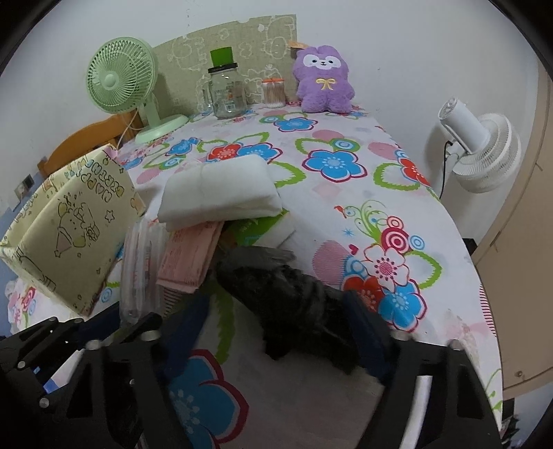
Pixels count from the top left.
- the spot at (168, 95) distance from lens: 20.5 inches.
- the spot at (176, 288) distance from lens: 5.2 inches.
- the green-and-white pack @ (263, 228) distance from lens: 6.1 inches.
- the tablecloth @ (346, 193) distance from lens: 8.2 inches.
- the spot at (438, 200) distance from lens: 7.6 inches.
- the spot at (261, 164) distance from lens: 6.7 inches.
